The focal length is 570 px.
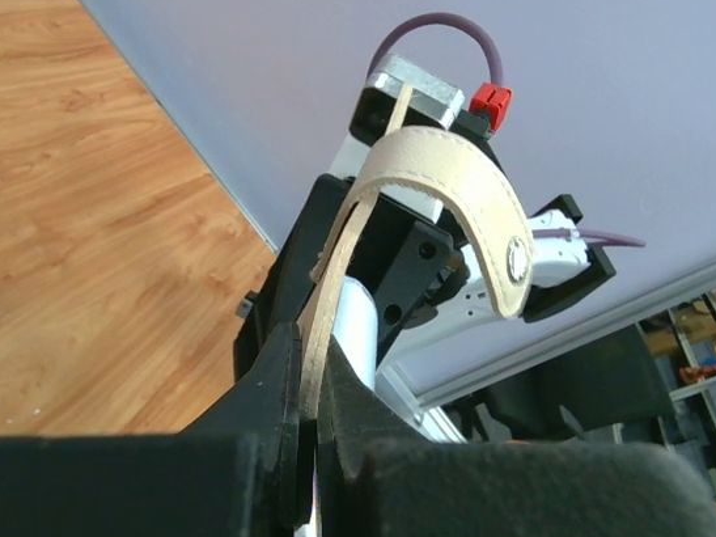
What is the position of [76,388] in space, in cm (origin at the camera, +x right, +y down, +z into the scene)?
(-27.8, 11.9, 53.7)

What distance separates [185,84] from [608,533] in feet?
3.296

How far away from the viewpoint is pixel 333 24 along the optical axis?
2.726 ft

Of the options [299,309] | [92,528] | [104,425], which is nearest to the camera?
[92,528]

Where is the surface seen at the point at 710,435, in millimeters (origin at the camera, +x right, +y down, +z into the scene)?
(2881, 1372, 4870)

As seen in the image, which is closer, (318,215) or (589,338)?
(318,215)

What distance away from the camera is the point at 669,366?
19.528 ft

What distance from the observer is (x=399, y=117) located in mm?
245

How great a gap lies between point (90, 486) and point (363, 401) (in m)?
0.063

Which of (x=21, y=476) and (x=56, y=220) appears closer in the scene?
(x=21, y=476)

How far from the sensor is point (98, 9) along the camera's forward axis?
91.3 centimetres

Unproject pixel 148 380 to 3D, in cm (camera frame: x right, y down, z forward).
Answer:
(-23.3, 12.4, 61.0)

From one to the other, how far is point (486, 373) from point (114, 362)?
638 mm

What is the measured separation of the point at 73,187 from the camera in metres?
0.654

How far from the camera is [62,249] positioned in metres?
0.599

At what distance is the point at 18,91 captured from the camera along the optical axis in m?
0.655

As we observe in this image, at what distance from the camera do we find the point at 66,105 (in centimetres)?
70.7

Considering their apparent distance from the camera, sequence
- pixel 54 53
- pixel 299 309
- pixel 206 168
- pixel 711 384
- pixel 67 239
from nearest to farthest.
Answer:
pixel 299 309 → pixel 67 239 → pixel 54 53 → pixel 206 168 → pixel 711 384

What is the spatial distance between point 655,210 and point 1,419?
84.0cm

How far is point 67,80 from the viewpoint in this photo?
734 millimetres

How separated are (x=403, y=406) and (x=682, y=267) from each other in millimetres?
487

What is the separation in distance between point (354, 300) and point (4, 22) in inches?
28.15

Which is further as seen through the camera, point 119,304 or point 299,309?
point 119,304
